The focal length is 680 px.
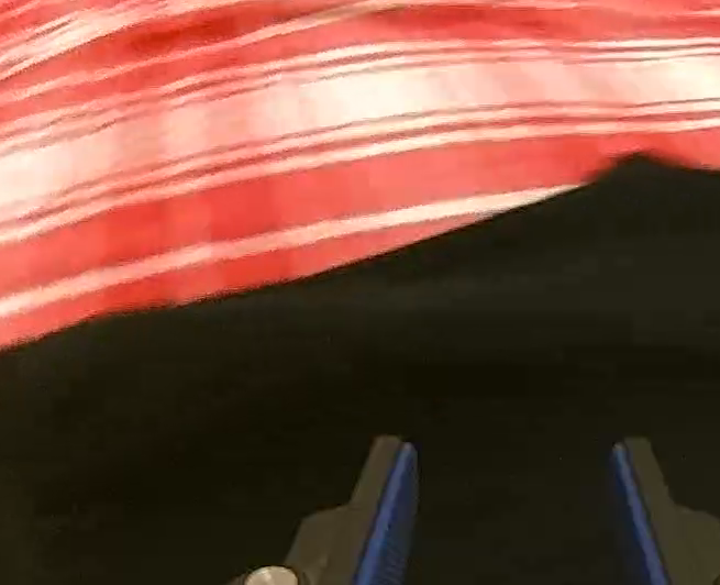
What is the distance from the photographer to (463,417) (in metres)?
0.158

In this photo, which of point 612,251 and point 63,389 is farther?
point 612,251

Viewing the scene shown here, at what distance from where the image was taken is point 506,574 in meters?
0.136

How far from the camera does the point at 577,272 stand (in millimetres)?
186

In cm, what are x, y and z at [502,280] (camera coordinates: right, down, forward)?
(4.0, -0.3, 18.6)

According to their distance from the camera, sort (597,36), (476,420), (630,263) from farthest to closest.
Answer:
(597,36), (630,263), (476,420)

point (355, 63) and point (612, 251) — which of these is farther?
point (355, 63)

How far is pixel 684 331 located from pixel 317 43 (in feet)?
0.760

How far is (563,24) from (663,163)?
6.29 inches

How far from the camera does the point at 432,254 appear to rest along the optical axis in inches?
7.72

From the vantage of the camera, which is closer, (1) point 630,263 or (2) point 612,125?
(1) point 630,263

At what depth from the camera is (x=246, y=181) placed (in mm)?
247

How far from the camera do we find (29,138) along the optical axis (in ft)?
0.953

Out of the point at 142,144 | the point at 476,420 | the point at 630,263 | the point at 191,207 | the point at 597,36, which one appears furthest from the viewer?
the point at 597,36

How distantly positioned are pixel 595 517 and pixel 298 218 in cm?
13.8

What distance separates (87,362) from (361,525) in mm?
110

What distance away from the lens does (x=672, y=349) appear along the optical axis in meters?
0.170

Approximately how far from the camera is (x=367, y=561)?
86mm

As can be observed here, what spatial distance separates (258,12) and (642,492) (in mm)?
338

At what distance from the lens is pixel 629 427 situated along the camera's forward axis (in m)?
0.156

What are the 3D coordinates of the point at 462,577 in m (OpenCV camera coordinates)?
(0.020, 0.062, 0.137)

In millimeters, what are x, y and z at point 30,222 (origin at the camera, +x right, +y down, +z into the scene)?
(-133, -27, 245)
